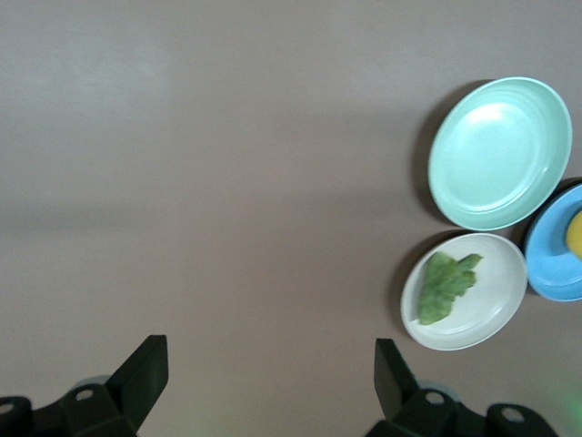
What distance is the surface at (24, 400) from the camera at?

Approximately 10.3 cm.

Along the viewing direction, how far away is the surface at (107, 154)?

Approximately 40.7 cm.

Report the depth value at the surface at (552, 256).

Approximately 54.3 cm.

How far off is the surface at (274, 20) from whoever took this picture?

Approximately 38.5 cm.

Looking at this photo, what's the depth of the surface at (92, 401)?

Approximately 10.4 cm.

which of the surface at (263, 341) and the surface at (141, 72) does the camera see from farther away

The surface at (263, 341).

Please determine how far apart the surface at (141, 72) and the surface at (552, 256) are.

Approximately 62.9 cm.

How far is the surface at (274, 20) to the surface at (92, 401)?

Approximately 39.6 cm.

